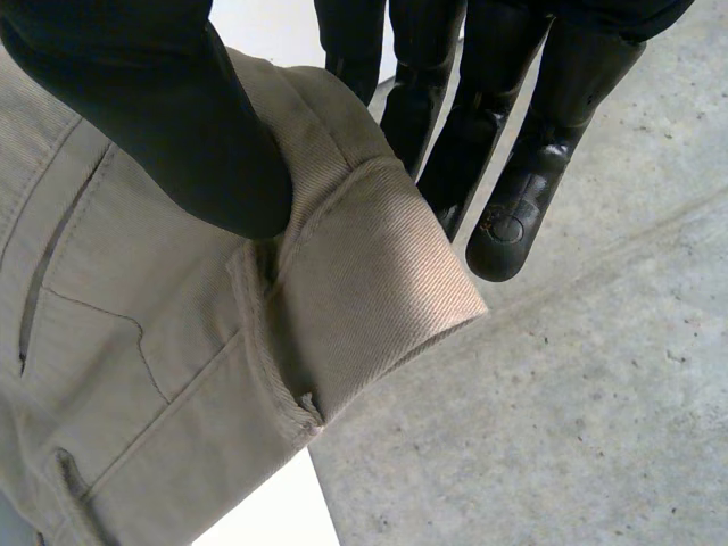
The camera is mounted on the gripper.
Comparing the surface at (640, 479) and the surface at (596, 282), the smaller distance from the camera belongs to the surface at (640, 479).
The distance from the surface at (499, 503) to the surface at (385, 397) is 227 mm.
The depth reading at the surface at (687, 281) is 678 mm.
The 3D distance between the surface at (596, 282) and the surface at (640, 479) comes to 287 mm.
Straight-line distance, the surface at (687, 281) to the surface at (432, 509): 518 mm.
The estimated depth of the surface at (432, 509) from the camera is 662 mm.
